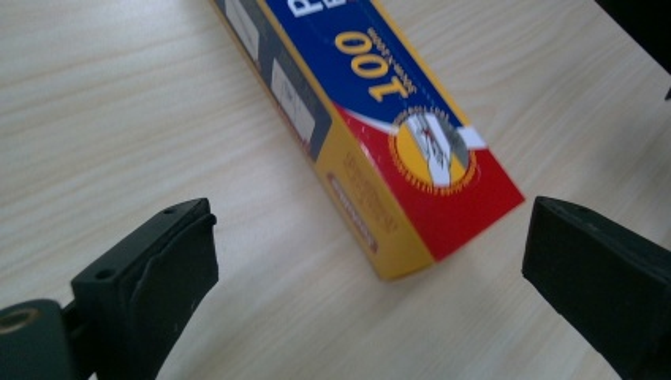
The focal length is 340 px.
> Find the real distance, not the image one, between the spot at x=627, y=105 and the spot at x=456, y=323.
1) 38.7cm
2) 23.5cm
2
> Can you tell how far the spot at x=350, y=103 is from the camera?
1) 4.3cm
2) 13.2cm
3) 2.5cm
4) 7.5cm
2
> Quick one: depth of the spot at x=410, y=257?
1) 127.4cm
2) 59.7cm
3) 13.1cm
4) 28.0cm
3
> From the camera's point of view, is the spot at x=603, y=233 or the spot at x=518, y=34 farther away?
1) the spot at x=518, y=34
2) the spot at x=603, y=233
1
